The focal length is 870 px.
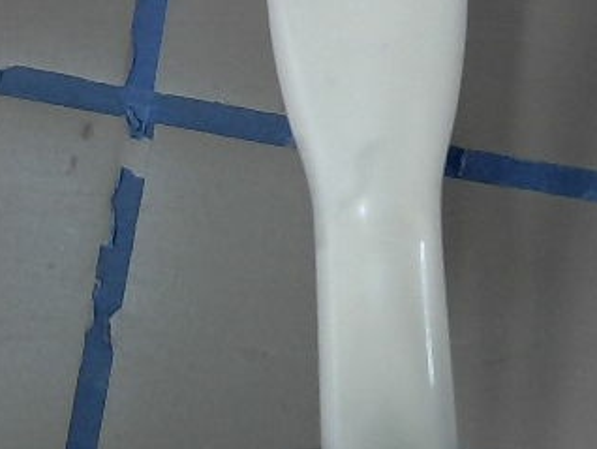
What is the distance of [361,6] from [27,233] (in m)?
0.164

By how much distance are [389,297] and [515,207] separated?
0.146m

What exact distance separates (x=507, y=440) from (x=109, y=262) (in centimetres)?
14.3

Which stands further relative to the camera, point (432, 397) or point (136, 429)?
point (136, 429)

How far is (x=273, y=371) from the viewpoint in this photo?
0.287m

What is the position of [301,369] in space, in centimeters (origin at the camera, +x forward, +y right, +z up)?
(28.7, 0.1, -4.7)

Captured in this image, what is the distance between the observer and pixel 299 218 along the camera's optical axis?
0.929ft

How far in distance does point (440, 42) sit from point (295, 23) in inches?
1.04

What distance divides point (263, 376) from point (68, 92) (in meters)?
0.111

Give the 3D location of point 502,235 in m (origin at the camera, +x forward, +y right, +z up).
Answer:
(0.285, 0.067, -0.004)

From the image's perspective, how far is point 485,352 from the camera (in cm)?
28.8

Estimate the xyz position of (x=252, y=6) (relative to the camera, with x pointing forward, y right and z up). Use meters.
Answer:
(0.277, -0.015, 0.070)

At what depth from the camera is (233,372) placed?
0.942 ft

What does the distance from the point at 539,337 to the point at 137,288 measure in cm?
13.3

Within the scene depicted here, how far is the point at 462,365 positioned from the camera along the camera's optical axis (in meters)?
0.288

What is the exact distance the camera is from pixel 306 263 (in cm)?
28.4

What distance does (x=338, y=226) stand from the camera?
15.4 cm

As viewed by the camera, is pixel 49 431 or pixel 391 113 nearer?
pixel 391 113

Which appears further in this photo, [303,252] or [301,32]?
[303,252]

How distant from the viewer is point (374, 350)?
14.9cm

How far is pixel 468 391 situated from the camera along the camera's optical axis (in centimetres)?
28.9
